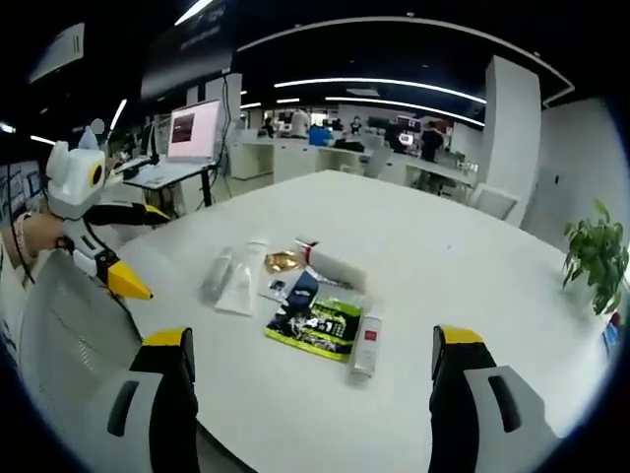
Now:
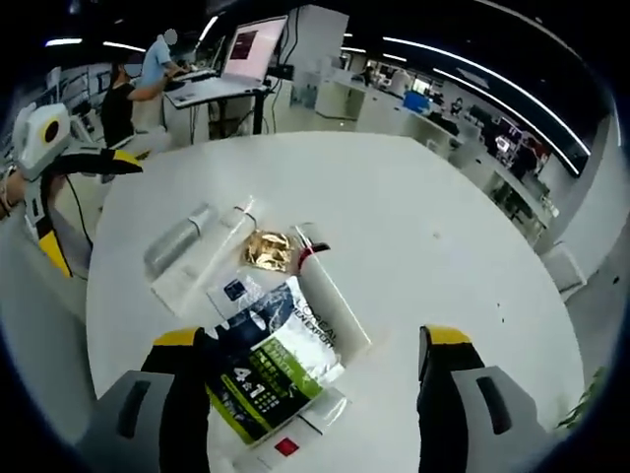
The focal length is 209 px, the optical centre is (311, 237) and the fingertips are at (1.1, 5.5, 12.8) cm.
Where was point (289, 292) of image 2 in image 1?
[310, 274]
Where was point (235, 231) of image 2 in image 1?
[259, 254]
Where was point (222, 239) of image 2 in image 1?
[255, 261]
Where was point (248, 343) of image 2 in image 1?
[305, 305]
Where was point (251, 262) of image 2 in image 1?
[276, 270]
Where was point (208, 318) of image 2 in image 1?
[270, 306]
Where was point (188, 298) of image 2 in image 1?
[251, 300]
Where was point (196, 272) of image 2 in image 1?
[248, 284]
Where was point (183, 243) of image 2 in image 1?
[226, 272]
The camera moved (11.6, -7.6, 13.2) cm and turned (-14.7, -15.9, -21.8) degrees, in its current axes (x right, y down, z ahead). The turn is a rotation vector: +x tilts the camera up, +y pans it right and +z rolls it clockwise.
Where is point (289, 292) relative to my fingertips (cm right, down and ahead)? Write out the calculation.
Match in image 1: (310, 274)
Lens distortion: small
Corrected for the turn = (310, 274) rotated by (14.7, 15.9, 21.8) degrees = (364, 229)
Shift in x = 364 − 289 = 75 px
Pixels from centre = 364 − 311 = 53 px
Depth = (focal length × move right − pixels from centre × move ahead) / shift = (209 × 11.6 − 53 × 13.2) / 75 = (2424.4 − 699.6) / 75 = 1724.8 / 75 = 23.0 cm
Right of the camera ≈ -2.5 cm
Down from the camera ≈ 6.2 cm
Offset = (right, down, depth) − fingertips = (-2.5, 6.2, 23.0) − (1.1, 5.5, 12.8) = (-3.6, 0.7, 10.2) cm
If I closed now, would that point be between the fingertips? no
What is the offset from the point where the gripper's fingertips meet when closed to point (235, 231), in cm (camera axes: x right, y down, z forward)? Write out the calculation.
Match in image 1: (259, 254)
Lens distortion: small
Corrected for the turn = (259, 254) rotated by (14.7, 15.9, 21.8) degrees = (324, 192)
Shift in x = 324 − 235 = 89 px
Pixels from centre = 324 − 311 = 13 px
Depth = (focal length × move right − pixels from centre × move ahead) / shift = (209 × 11.6 − 13 × 13.2) / 89 = (2424.4 − 171.6) / 89 = 2252.8 / 89 = 25.3 cm
Right of the camera ≈ -9.6 cm
Down from the camera ≈ -0.8 cm
Offset = (right, down, depth) − fingertips = (-9.6, -0.8, 25.3) − (1.1, 5.5, 12.8) = (-10.7, -6.3, 12.5) cm
If I closed now, would that point be between the fingertips? no
